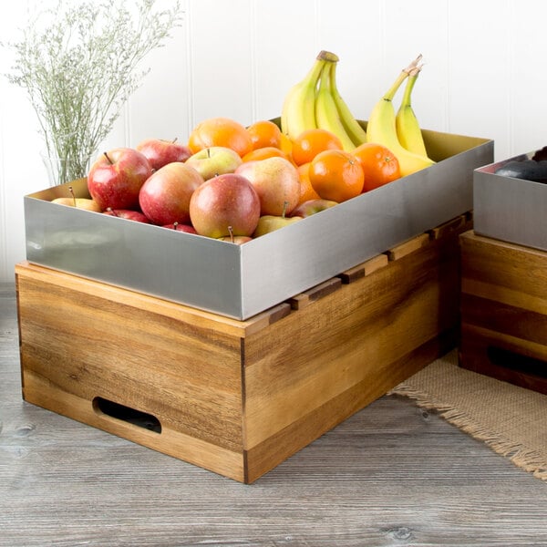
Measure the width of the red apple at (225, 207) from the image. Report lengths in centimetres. 8 cm.
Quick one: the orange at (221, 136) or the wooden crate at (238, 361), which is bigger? The wooden crate.
